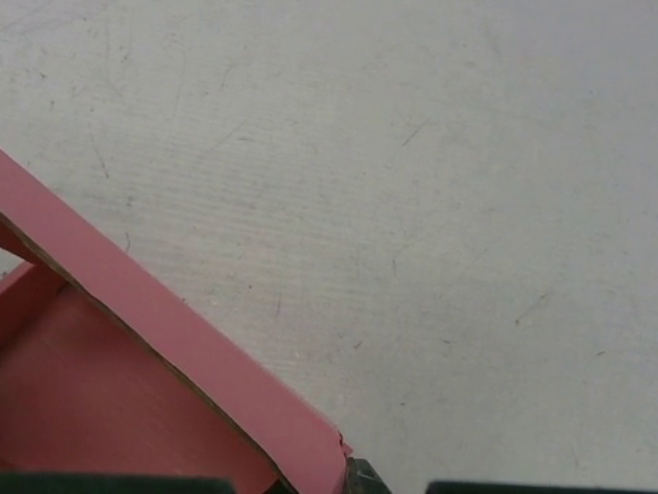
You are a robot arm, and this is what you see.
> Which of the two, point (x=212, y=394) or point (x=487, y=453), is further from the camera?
point (x=487, y=453)
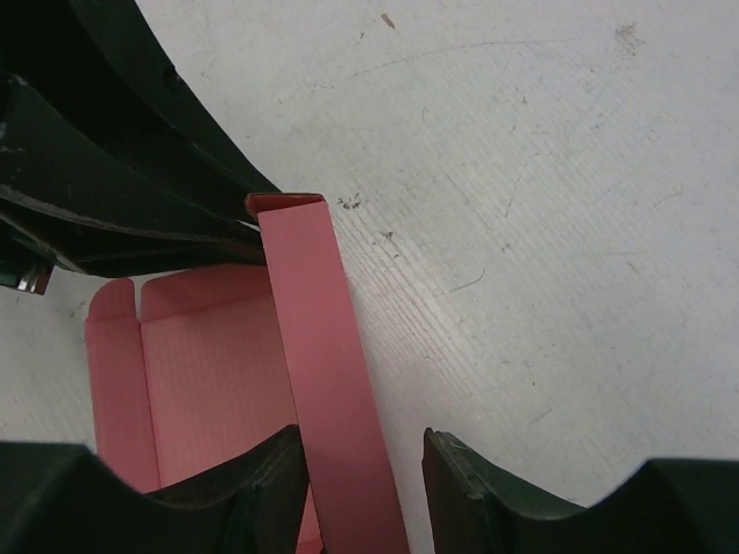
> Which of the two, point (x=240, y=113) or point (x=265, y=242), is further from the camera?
point (x=240, y=113)
